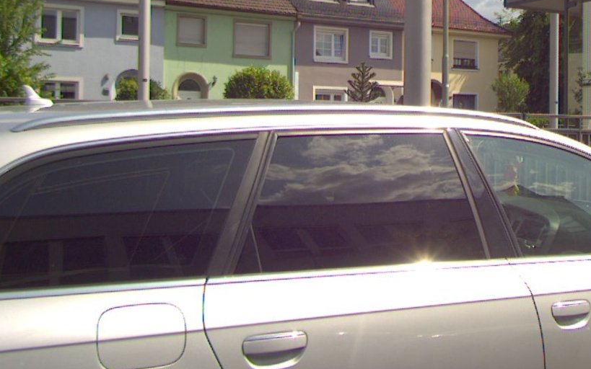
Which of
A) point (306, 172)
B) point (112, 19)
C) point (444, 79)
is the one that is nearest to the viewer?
point (306, 172)

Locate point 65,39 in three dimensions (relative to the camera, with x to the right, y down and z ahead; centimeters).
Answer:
(-923, -563, 2928)

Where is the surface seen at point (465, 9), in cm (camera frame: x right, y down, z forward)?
(962, -945, 3882)

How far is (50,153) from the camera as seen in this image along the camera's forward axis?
1.82 m

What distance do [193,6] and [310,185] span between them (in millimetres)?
29748

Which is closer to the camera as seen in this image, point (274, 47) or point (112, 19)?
point (112, 19)

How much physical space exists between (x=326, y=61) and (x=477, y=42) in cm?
958

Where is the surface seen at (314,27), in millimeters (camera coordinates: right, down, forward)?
(952, -7401, 34272)

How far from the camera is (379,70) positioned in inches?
1408

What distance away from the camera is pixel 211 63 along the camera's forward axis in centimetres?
3203

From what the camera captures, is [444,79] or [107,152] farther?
[444,79]

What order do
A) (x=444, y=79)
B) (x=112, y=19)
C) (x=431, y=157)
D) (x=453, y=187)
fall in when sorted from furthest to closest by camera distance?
1. (x=444, y=79)
2. (x=112, y=19)
3. (x=453, y=187)
4. (x=431, y=157)

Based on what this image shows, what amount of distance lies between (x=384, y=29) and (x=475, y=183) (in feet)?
112

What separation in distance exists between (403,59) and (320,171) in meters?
3.50

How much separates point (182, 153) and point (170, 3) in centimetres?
3051

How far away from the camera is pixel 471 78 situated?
38.4m

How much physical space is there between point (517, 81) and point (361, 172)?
32164 mm

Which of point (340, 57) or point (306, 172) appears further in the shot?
point (340, 57)

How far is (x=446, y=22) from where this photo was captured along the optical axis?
36.7 metres

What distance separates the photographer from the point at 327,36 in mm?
34630

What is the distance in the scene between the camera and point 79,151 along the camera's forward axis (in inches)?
71.7

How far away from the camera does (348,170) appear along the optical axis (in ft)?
9.94

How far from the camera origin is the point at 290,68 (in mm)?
33667
